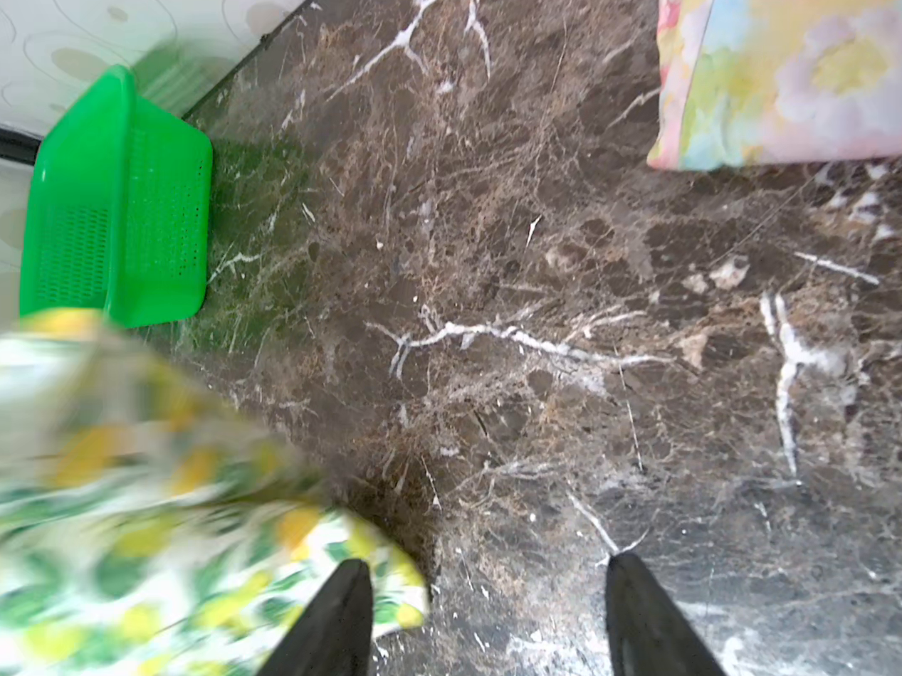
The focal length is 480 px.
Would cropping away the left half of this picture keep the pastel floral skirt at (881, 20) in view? Yes.
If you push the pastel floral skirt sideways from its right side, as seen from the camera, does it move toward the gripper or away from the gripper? Toward the gripper.
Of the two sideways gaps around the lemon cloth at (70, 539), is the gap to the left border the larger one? No.
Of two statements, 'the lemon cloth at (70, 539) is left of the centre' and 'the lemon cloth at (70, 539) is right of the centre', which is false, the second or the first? The second.
